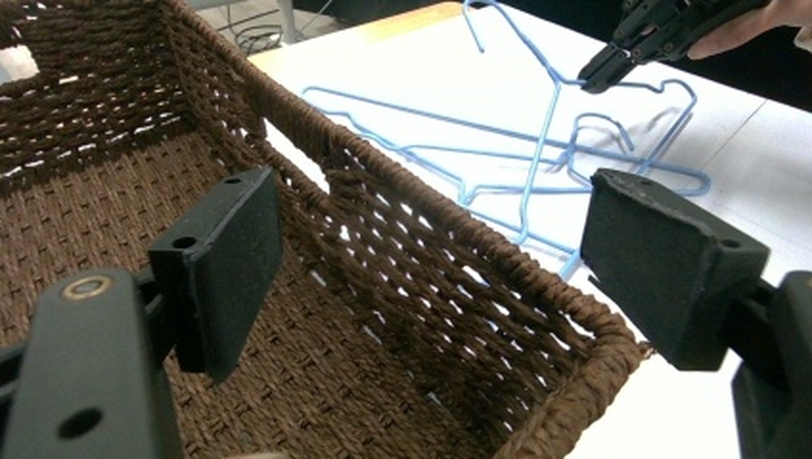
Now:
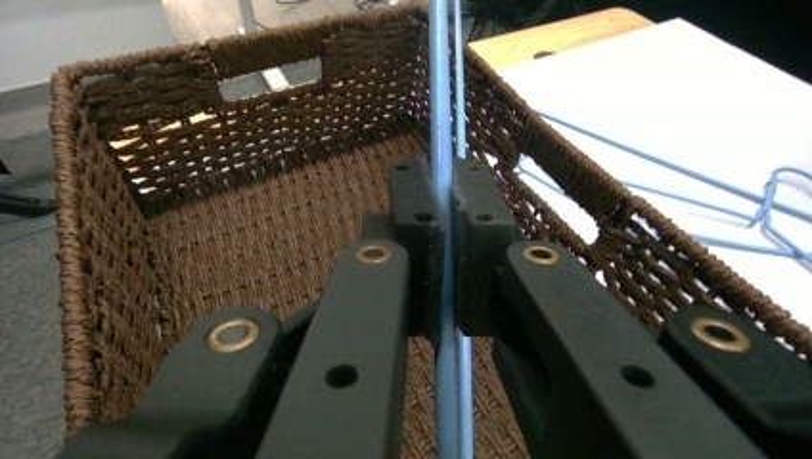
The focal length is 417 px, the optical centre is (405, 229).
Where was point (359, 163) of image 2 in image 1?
[125, 169]
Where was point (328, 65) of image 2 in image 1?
[40, 54]
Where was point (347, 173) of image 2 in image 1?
[108, 181]
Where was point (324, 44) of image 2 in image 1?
[20, 27]
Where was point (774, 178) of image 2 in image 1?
[576, 124]
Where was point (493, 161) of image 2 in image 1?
[244, 133]
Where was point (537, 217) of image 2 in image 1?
[287, 182]
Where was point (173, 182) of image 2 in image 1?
out of view
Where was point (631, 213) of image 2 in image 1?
[335, 146]
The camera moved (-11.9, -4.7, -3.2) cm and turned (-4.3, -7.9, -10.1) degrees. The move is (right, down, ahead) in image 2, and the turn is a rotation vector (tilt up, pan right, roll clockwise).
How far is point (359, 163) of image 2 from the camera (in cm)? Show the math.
In image 1: (125, 169)
Lens distortion: small
Corrected for the turn = (125, 169) rotated by (4.3, 7.9, 10.1) degrees = (214, 102)
Parallax in x = 214 - 359 = -145 px
Pixels from centre = 214 - 405 = -191 px
Depth = (focal length * move right - pixels from centre * move ahead) / parallax = (417 * (-11.9) - (-191) * (-3.2)) / (-145) = (-4962.3 - 611.2) / (-145) = -5573.5 / (-145) = 38.4 cm
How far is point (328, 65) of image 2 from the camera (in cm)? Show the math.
In image 1: (40, 54)
Lens distortion: small
Corrected for the turn = (40, 54) rotated by (4.3, 7.9, 10.1) degrees = (155, -18)
Parallax in x = 155 - 328 = -173 px
Pixels from centre = 155 - 405 = -250 px
Depth = (focal length * move right - pixels from centre * move ahead) / parallax = (417 * (-11.9) - (-250) * (-3.2)) / (-173) = (-4962.3 - 800) / (-173) = -5762.3 / (-173) = 33.3 cm
